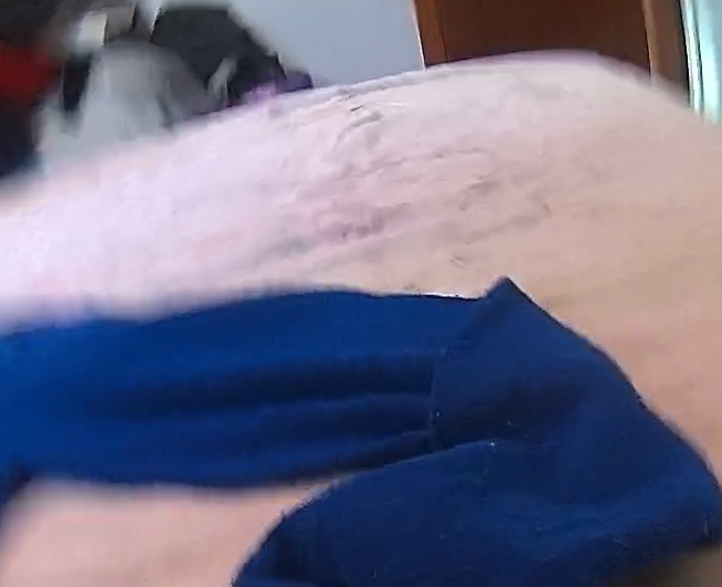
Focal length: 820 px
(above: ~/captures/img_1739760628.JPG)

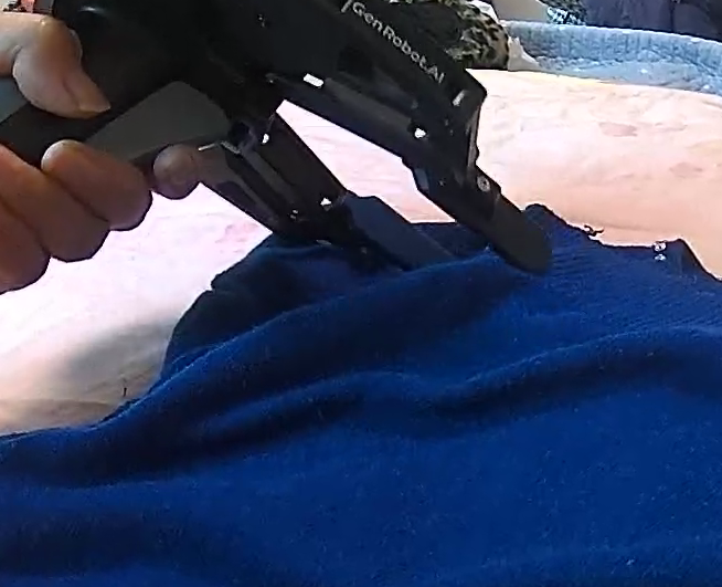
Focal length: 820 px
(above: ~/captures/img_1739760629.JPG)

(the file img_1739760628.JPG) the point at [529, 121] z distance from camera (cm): 50.3
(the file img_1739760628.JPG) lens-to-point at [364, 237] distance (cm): 36.8
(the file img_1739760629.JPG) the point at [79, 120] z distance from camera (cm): 22.3
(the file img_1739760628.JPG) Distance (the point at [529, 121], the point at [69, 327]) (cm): 30.8
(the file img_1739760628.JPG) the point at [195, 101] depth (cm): 198.2
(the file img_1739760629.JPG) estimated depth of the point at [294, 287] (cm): 27.9
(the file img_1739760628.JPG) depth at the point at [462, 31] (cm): 223.2
